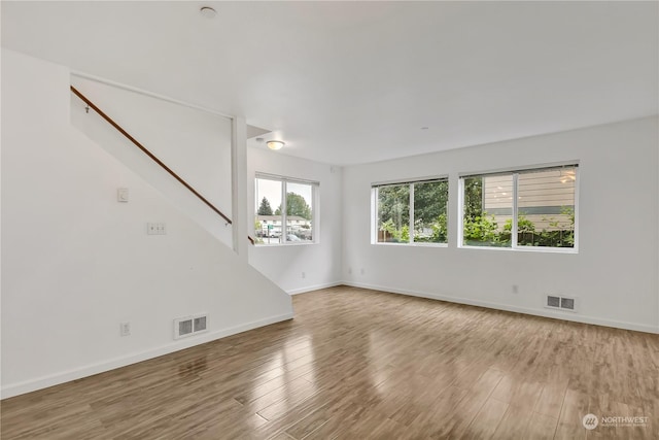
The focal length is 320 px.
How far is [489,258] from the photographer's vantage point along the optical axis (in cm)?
501

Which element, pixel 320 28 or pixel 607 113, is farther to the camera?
pixel 607 113

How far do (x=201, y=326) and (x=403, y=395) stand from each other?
2218 mm

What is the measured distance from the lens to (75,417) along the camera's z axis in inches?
84.4

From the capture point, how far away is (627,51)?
239cm

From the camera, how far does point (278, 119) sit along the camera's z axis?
3920mm

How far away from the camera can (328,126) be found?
418 centimetres

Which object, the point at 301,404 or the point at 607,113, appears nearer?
the point at 301,404

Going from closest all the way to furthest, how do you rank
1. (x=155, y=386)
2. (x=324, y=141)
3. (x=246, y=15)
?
1. (x=246, y=15)
2. (x=155, y=386)
3. (x=324, y=141)

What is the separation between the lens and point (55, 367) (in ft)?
8.39

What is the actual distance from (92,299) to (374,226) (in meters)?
4.87

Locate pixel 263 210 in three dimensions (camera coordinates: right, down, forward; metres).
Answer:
(-1.13, -0.16, 5.49)

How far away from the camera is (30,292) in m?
2.45

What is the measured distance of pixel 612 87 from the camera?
300 centimetres

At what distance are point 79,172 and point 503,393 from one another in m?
3.82

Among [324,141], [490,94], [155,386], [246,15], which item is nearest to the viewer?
[246,15]

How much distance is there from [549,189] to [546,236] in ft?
2.23

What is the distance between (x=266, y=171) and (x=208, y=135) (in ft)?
4.01

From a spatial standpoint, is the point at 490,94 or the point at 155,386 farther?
the point at 490,94

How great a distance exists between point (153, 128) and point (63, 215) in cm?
165

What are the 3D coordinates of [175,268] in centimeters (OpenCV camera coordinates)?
(-157, 49, 328)

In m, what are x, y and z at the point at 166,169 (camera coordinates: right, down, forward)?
(-2.00, -0.62, 3.96)

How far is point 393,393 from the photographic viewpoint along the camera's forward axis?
246cm
